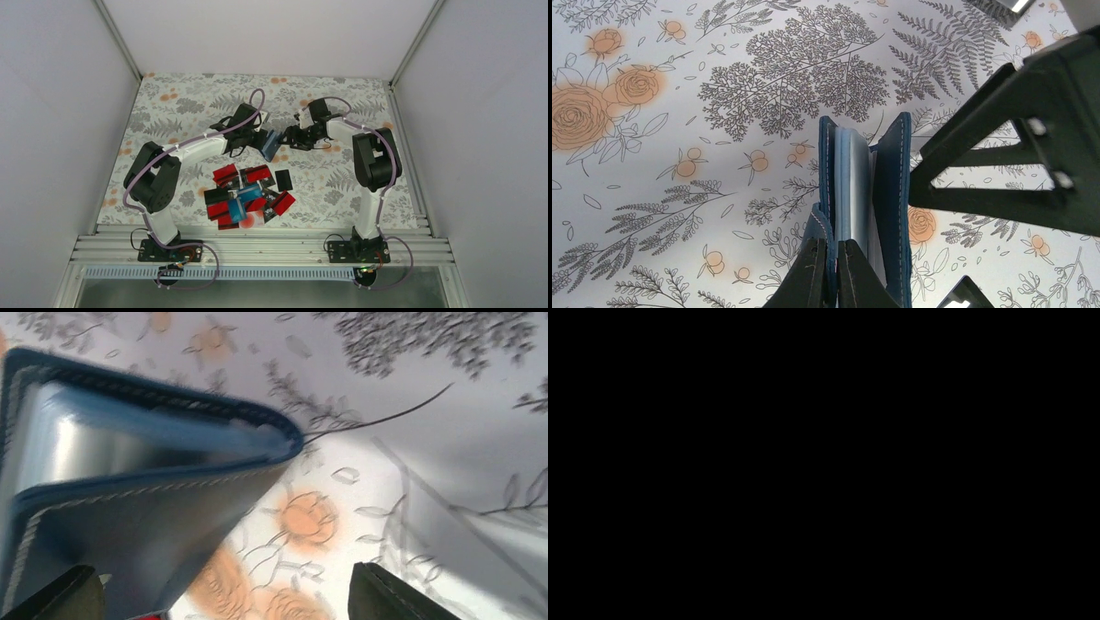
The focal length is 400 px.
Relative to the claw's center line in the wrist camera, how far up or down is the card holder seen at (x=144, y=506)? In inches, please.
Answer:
Up 0.7 inches.
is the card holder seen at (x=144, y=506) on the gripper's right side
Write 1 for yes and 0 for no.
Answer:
0
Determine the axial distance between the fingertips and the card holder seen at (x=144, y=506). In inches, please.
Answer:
Approximately 0.2 inches.
